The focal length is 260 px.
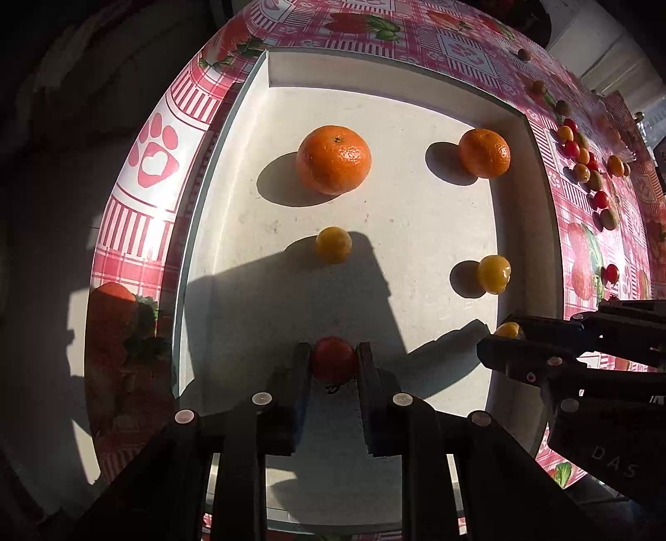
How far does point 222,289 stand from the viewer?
132mm

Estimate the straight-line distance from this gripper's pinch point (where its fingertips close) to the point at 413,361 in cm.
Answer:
4.6

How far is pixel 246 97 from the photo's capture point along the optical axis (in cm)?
12.1

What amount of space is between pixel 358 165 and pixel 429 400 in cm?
13.6

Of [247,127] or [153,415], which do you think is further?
[247,127]

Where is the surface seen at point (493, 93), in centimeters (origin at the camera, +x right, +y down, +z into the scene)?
(17.0, -20.5, 17.9)

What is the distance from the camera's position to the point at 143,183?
0.361 ft

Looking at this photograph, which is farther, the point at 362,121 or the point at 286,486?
the point at 362,121

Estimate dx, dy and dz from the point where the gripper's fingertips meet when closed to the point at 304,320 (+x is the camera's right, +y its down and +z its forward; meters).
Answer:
(-0.016, -0.016, 0.003)

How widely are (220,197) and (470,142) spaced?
0.518ft

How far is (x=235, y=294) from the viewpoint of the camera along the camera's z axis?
0.133m

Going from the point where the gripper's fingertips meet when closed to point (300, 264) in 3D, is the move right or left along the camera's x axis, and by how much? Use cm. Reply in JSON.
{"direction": "left", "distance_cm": 1.8}

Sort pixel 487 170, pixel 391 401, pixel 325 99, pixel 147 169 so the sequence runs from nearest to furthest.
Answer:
pixel 391 401, pixel 147 169, pixel 487 170, pixel 325 99

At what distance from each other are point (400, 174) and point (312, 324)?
107mm

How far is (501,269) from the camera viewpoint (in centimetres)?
12.6

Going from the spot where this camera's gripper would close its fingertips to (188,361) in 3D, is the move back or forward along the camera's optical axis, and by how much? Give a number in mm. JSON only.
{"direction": "back", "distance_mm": 23}

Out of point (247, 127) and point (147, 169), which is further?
point (247, 127)

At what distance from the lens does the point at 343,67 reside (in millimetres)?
138

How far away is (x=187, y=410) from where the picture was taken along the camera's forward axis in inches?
2.64

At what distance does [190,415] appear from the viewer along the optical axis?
65 mm

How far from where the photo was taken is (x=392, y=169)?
5.88 inches

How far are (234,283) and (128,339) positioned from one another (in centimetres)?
7.5

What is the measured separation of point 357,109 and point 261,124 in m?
0.069

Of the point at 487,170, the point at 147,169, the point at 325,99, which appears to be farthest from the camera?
the point at 325,99

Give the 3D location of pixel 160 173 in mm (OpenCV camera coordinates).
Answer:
(-106, -67, 119)

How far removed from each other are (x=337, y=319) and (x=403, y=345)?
39 millimetres

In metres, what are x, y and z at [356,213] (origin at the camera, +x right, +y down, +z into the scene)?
(0.012, -0.040, 0.143)
